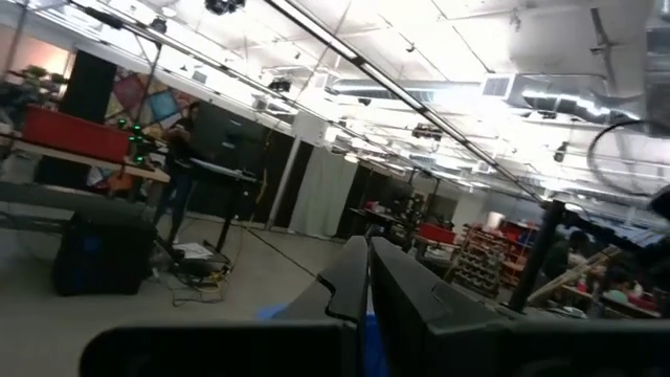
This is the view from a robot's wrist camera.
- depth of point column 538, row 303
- 1.32 m
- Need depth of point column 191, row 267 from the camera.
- 3.22 m
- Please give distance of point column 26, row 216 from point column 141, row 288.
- 0.91 m
